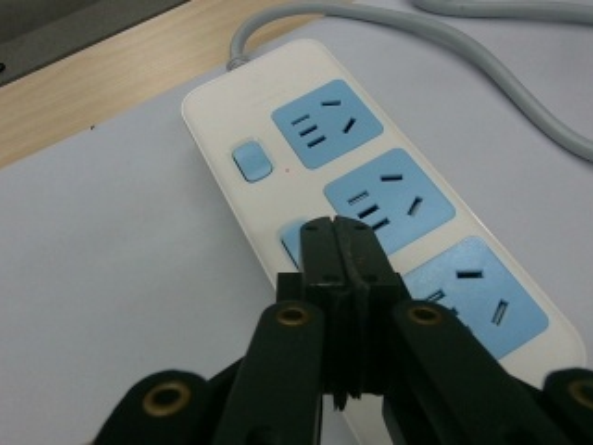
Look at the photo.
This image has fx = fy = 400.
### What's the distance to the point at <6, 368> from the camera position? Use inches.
~6.4 in.

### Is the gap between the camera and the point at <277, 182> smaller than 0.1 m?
No.

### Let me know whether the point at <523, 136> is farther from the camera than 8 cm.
Yes.

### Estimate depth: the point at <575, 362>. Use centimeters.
~11.0 cm.

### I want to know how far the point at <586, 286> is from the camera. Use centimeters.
~14.8 cm.

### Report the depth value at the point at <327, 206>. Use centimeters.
~14.2 cm.

